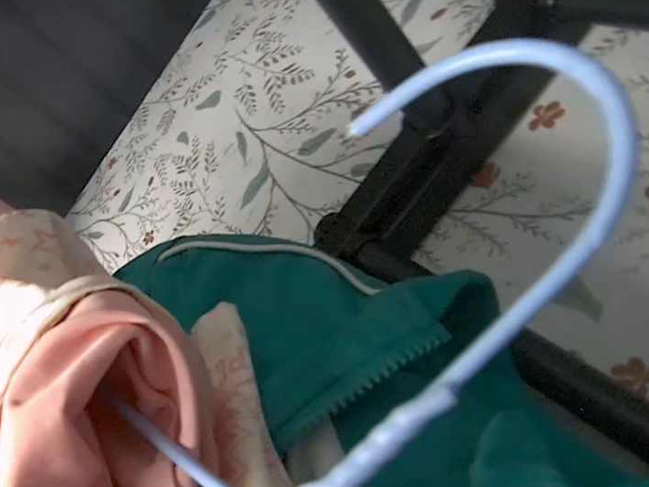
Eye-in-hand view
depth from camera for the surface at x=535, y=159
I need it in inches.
15.0 inches
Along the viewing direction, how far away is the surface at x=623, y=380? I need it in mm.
310 millimetres
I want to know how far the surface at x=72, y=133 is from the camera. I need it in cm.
65.6 centimetres
